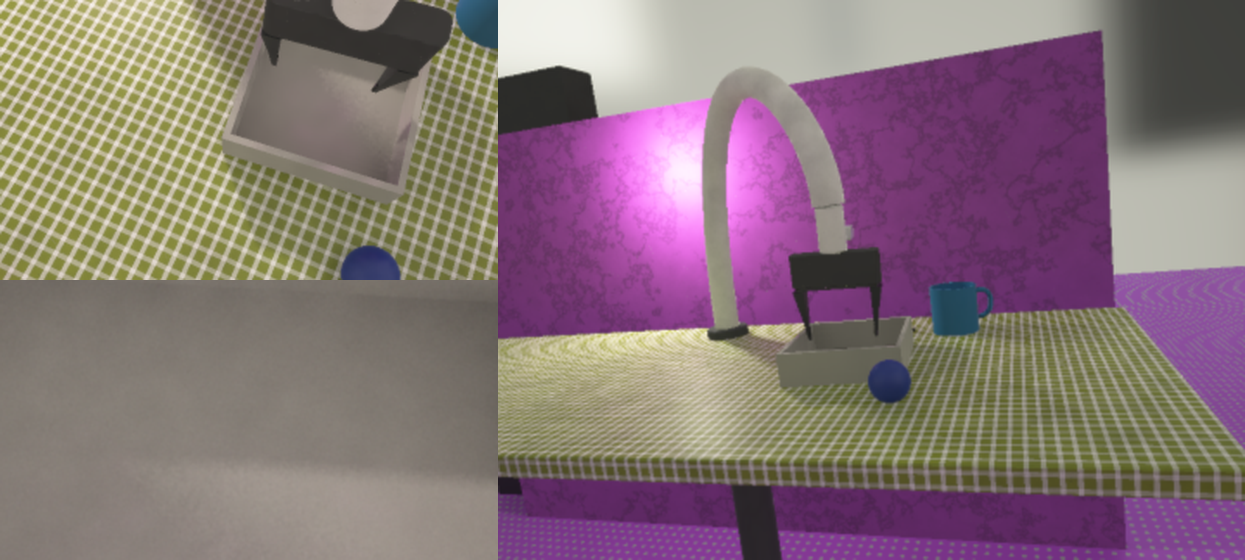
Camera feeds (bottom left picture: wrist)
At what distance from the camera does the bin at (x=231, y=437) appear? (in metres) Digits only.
0.199
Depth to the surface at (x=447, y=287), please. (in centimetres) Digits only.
18.6
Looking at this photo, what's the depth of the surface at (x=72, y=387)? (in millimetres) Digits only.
193
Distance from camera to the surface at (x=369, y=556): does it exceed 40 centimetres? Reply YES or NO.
NO
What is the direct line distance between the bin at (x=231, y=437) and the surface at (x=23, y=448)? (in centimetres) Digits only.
6.4
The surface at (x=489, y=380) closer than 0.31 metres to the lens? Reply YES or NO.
YES
